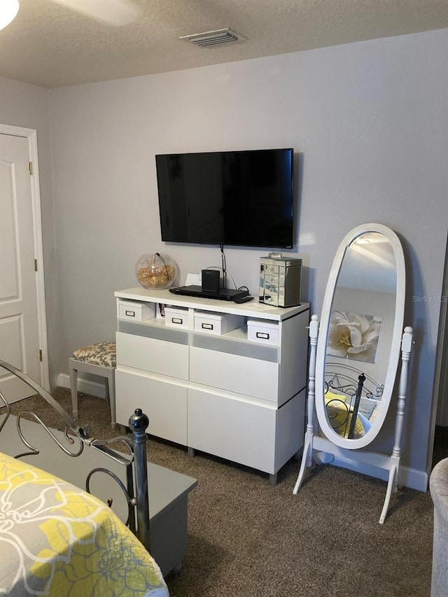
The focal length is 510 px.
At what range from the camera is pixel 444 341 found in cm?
346

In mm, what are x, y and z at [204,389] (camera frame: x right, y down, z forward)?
(-117, 552, 3084)

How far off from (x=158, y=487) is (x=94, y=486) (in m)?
0.27

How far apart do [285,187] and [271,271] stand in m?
0.50

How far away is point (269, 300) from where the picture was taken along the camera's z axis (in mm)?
2996

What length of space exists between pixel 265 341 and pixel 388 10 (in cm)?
171

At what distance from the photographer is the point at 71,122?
3.94m

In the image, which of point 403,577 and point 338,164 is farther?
point 338,164

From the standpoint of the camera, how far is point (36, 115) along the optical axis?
396cm

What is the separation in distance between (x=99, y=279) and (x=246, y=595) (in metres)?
2.62

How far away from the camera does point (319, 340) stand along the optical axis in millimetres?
2863

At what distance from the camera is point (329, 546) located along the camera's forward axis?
2.39 m

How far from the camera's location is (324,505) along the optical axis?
272cm

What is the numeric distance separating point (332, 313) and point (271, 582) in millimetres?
1395

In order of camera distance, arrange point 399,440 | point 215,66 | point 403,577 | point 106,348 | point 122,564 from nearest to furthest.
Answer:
point 122,564
point 403,577
point 399,440
point 215,66
point 106,348

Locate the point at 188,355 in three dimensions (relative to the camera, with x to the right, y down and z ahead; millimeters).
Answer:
(-216, 347, 3111)

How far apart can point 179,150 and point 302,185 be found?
0.94m

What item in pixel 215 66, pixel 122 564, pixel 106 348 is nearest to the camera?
pixel 122 564

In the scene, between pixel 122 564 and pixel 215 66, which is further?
pixel 215 66

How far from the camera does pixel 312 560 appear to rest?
230cm

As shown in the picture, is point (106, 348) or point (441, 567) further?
point (106, 348)

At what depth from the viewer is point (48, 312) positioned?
14.0 ft

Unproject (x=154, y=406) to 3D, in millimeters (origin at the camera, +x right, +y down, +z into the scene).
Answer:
(-451, 703, 3293)
